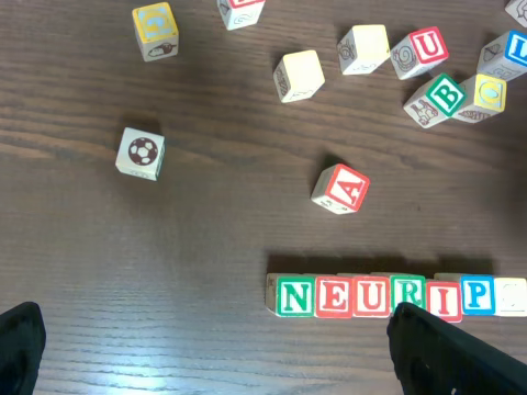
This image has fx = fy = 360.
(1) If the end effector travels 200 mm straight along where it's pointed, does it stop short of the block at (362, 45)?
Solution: Yes
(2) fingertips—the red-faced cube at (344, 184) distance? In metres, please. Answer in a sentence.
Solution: From the end effector fingertips to the red-faced cube at (344, 184) it is 0.215 m.
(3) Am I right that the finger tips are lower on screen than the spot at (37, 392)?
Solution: No.
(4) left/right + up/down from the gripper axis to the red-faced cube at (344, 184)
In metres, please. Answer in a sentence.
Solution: It's 0.102 m right and 0.041 m down in the gripper's frame.
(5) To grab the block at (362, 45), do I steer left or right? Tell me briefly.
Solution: The block at (362, 45) lies to the gripper's right.
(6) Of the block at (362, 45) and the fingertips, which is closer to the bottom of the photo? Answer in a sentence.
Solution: The fingertips are nearer the bottom of the photo than the block at (362, 45).
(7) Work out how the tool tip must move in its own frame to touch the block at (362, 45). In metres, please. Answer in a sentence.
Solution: The gripper should go 0.126 m right, 0.056 m up and 0.254 m forward.
